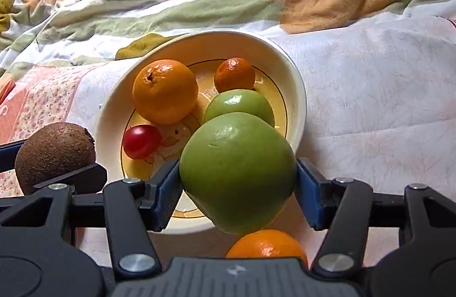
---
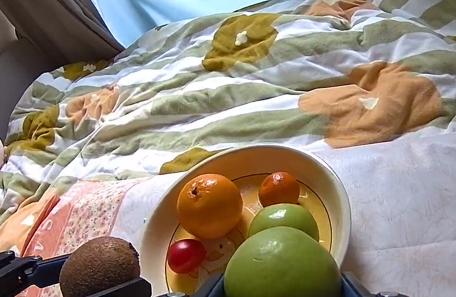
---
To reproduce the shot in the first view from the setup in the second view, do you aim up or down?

Down.

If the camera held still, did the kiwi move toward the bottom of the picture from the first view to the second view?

Yes.

